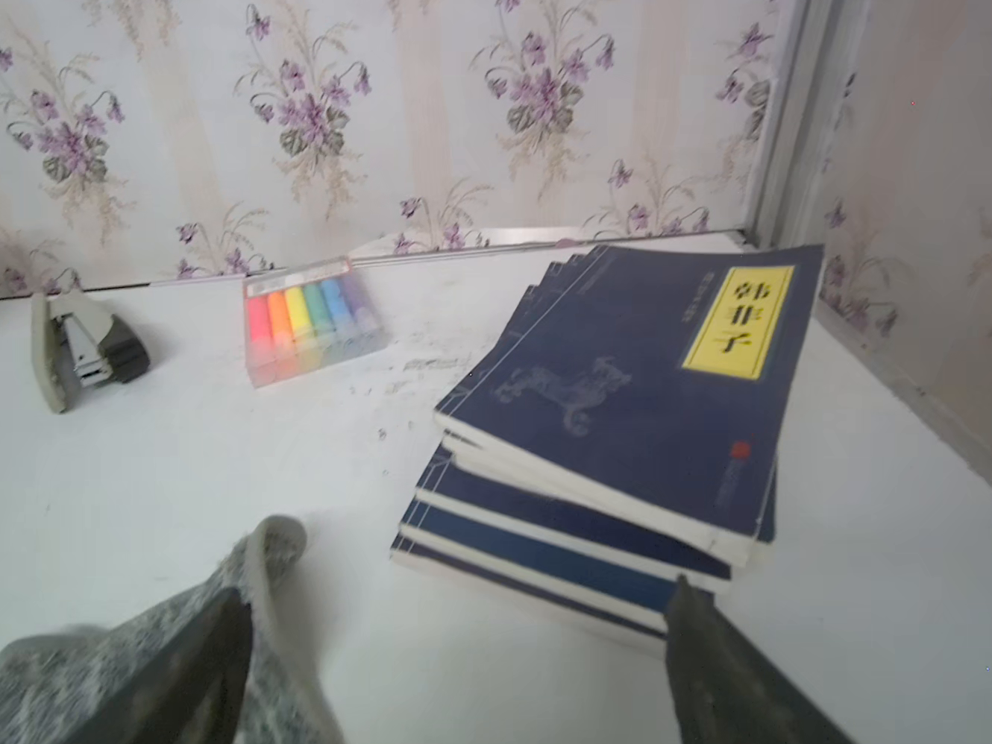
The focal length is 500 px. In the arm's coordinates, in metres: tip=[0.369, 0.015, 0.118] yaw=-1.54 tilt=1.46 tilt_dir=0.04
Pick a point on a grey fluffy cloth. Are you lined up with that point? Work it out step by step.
Grey fluffy cloth: at (51, 678)
Spot straight below the gripper: below the picture
Offset right in the picture ≈ -0.167 m
Offset up in the picture ≈ 0.043 m
Picture right, in the arm's axes = (cos(yaw), sin(yaw)) = (cos(-1.54), sin(-1.54)) = (0.031, -1.000)
Picture up, in the arm's axes = (-sin(yaw), cos(yaw)) = (1.000, 0.031)
Move = offset right × picture right + offset up × picture up = -0.167 × (0.031, -1.000) + 0.043 × (1.000, 0.031) = (0.038, 0.168) m
New position = tip + move = (0.369, 0.015) + (0.038, 0.168) = (0.407, 0.183) m
Length of the move = √(0.038² + 0.168²) = 0.172 m
Lined up (within 0.02 m)? 0.172 ≥ 0.02, so no
